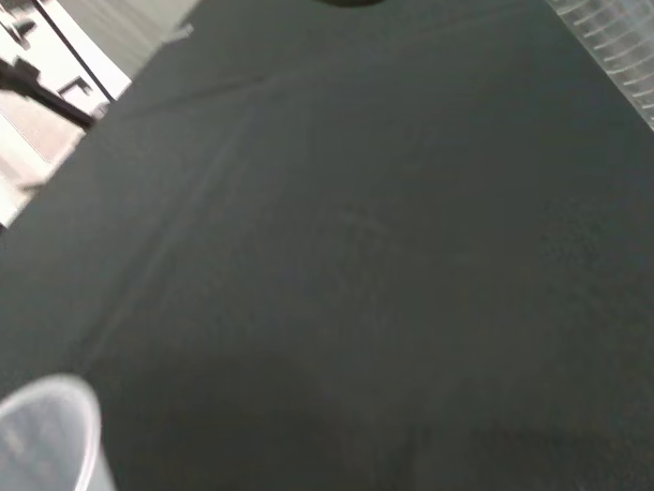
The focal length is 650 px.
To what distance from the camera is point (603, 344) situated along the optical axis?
0.869 feet

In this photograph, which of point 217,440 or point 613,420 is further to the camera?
point 217,440

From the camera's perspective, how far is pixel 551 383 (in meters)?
0.26

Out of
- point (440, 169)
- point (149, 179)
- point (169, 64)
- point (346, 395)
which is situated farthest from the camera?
point (169, 64)

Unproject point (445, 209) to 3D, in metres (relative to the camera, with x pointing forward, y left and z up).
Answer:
(0.369, -0.067, 0.020)

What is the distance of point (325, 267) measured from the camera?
15.03 inches

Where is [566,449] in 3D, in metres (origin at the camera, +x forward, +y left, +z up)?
(0.241, -0.088, -0.075)

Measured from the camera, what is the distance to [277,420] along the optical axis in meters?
0.31

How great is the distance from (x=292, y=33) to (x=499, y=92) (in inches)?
12.19

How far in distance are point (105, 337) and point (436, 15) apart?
36.6 centimetres

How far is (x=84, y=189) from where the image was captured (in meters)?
0.63

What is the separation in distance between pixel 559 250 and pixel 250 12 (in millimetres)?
586

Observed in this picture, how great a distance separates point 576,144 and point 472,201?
0.06 m

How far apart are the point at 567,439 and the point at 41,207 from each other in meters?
0.56

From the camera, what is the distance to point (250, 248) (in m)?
0.43

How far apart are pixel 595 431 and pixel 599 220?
11.2 centimetres

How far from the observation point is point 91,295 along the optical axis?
1.579 feet

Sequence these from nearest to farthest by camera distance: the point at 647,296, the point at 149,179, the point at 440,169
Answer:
1. the point at 647,296
2. the point at 440,169
3. the point at 149,179

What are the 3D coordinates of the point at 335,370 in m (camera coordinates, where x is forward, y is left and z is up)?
(0.320, -0.004, -0.061)

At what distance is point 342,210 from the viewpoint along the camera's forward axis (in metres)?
0.41

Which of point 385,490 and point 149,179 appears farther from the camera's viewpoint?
point 149,179

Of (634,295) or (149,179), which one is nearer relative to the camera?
(634,295)

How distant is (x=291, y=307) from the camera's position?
1.214ft
